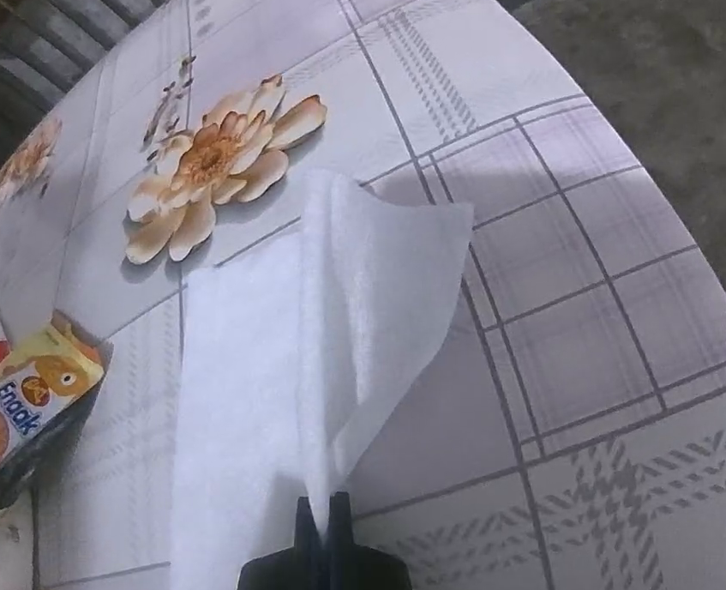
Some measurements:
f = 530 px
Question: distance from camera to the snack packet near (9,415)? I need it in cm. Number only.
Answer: 18.4

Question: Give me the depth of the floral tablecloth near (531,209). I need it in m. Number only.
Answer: 0.139

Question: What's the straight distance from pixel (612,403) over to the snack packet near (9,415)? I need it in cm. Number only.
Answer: 22.2

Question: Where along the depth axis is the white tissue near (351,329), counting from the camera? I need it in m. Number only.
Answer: 0.132

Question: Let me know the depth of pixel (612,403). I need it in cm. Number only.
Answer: 10.5

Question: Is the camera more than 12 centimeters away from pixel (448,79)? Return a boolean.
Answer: True

